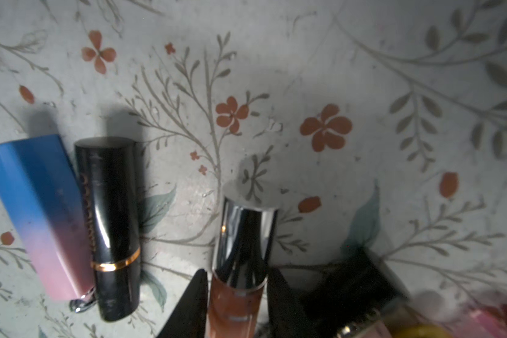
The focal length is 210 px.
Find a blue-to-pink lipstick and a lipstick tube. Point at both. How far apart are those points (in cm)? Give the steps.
Blue-to-pink lipstick: pixel (36, 207), depth ≈ 8.0 cm
Lipstick tube: pixel (243, 239), depth ≈ 7.5 cm
Gap in the image plane ≈ 8.2 cm
Depth gap = 8.0 - 7.5 = 0.5 cm
Straight-line distance = √(gap in the image plane² + depth gap²) = √(8.2² + 0.5²) = 8.2 cm
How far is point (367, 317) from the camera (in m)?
0.074
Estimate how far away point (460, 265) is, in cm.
8.2
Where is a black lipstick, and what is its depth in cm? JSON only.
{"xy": [109, 224], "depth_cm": 8.0}
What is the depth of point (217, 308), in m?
0.085
